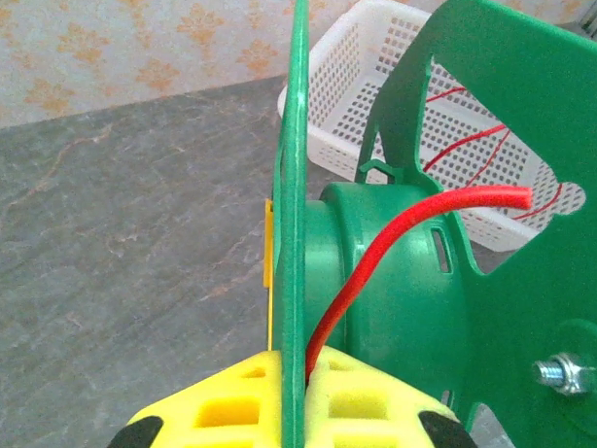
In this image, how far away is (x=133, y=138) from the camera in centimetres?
52.1

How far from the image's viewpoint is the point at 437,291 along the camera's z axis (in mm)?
126

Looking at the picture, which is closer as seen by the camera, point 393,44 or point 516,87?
point 516,87

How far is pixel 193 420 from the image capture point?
0.208ft

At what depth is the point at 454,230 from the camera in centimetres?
13.5

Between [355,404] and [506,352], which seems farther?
[506,352]

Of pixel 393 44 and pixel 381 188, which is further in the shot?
pixel 393 44

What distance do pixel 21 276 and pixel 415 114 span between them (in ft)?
1.496

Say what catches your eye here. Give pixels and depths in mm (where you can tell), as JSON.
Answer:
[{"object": "white basket", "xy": [350, 72], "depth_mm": 552}, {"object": "cables", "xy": [476, 197]}]

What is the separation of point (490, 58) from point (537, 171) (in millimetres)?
466

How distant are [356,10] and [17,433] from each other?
61.0 cm

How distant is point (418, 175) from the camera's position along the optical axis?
0.168 m

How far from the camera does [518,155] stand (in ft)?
1.750

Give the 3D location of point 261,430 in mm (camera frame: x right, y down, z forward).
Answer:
(-6, 33, 60)

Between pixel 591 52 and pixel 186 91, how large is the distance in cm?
55.5

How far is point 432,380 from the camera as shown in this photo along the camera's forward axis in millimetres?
122

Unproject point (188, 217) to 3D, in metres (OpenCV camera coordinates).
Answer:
(-0.136, -0.008, 0.469)

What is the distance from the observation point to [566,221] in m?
0.090
